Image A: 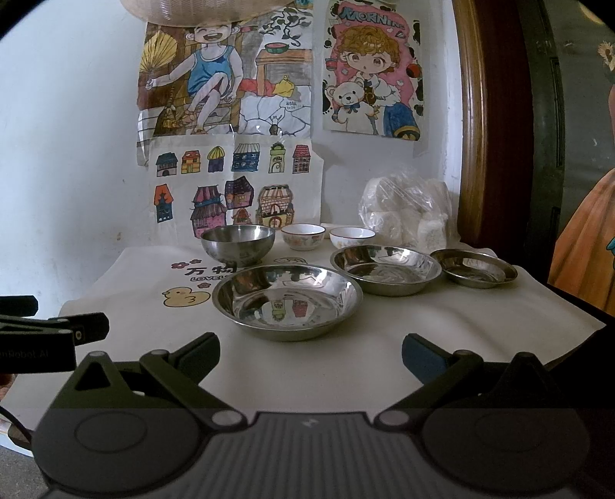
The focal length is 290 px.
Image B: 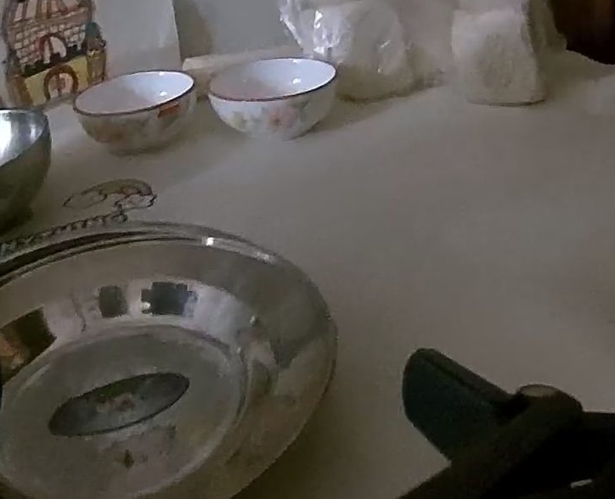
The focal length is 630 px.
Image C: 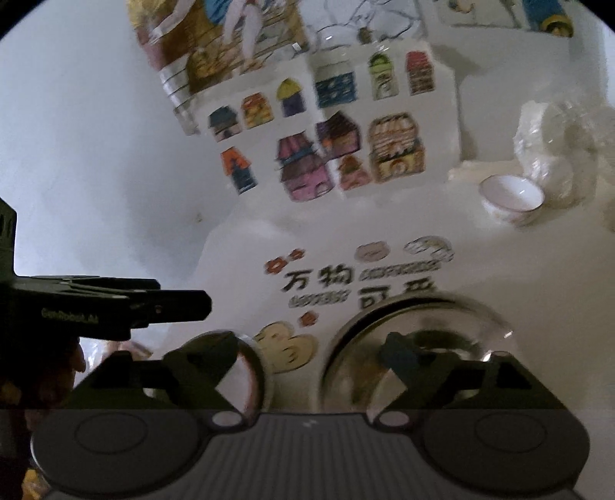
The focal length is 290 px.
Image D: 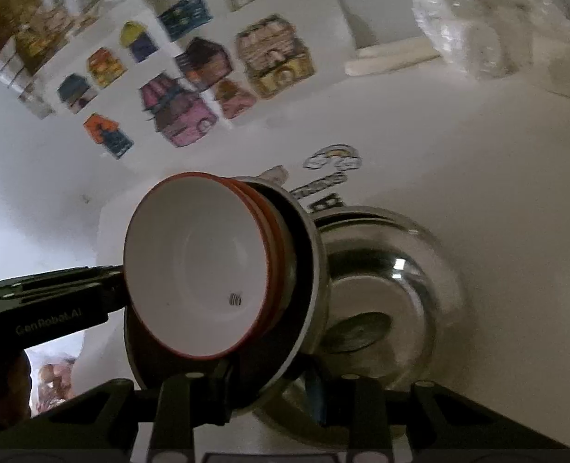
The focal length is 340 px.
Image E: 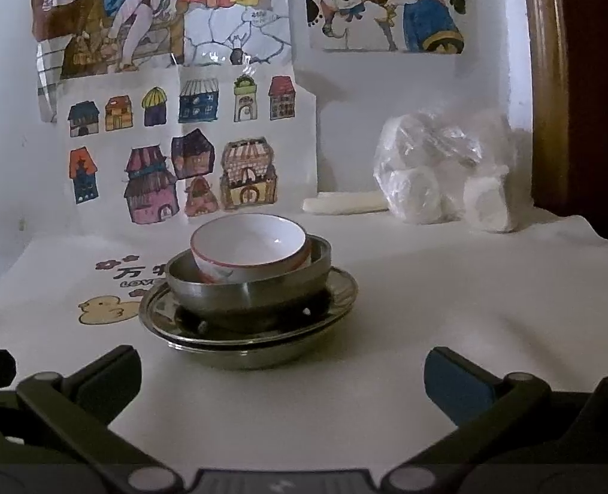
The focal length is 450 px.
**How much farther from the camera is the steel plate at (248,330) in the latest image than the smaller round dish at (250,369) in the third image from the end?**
8.2 centimetres

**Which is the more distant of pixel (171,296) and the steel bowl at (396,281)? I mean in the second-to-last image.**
The steel bowl at (396,281)

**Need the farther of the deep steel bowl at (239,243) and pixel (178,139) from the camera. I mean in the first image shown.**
Pixel (178,139)

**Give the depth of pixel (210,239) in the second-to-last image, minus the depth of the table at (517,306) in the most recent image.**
-19.6 centimetres

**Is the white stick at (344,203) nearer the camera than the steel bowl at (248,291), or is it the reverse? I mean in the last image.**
The steel bowl

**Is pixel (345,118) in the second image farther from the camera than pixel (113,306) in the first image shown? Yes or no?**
Yes

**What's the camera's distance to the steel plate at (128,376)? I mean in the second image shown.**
About 22.3 centimetres

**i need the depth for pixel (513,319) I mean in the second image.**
About 24.7 centimetres

